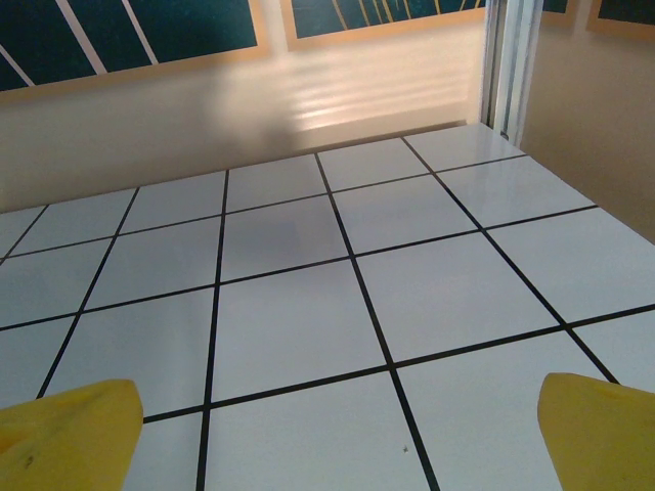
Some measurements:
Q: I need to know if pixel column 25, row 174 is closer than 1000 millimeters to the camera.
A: Yes.
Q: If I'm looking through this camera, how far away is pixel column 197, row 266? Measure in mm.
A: Approx. 314 millimeters.
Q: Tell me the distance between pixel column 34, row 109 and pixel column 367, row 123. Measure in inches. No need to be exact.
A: Approx. 14 inches.
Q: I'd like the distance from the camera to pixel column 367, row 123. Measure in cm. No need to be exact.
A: Approx. 49 centimeters.
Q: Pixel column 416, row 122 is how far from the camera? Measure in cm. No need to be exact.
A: Approx. 50 centimeters.
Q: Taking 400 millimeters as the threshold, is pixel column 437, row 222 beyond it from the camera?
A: No.
